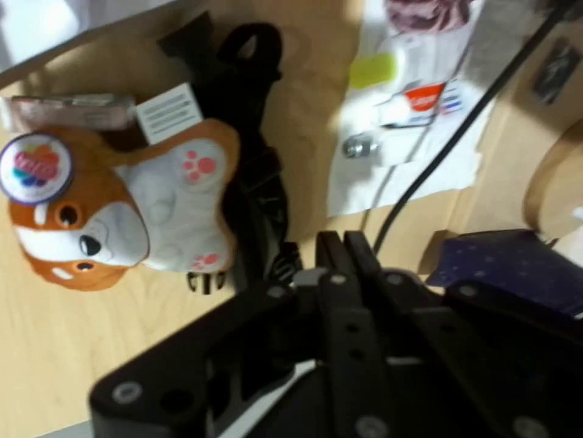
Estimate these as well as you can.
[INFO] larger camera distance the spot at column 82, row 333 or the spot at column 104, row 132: spot at column 82, row 333
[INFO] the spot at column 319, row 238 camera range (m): 0.16
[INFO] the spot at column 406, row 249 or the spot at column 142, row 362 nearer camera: spot at column 142, row 362
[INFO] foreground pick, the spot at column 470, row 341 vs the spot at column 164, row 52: spot at column 470, row 341
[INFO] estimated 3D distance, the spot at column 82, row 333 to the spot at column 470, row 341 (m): 0.31
